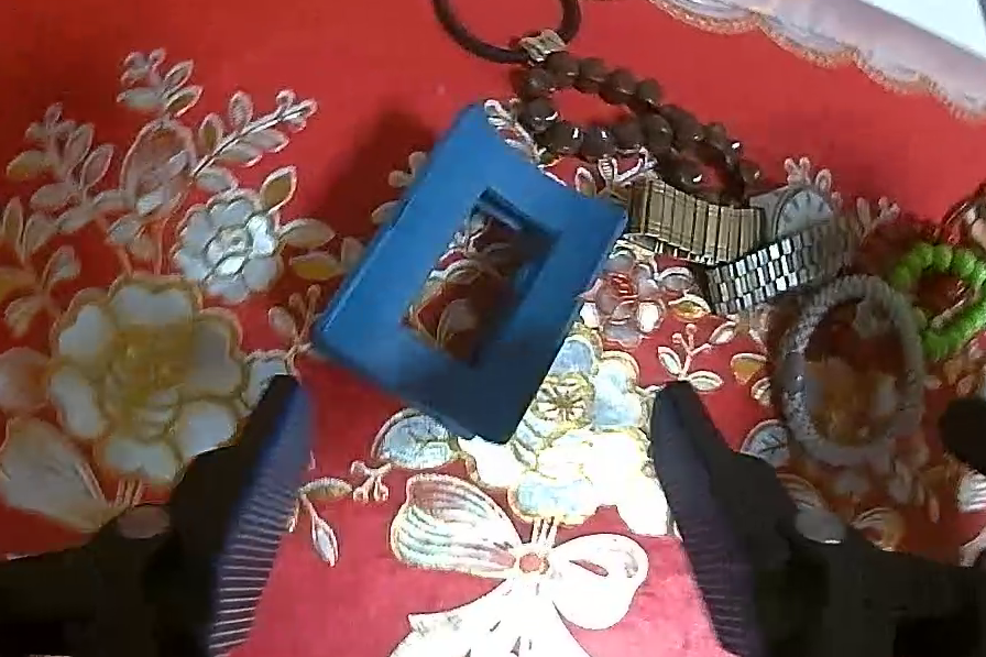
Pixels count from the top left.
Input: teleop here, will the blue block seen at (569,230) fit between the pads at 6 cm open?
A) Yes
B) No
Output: A
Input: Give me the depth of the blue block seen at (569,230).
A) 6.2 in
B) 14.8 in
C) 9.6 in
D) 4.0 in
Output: A
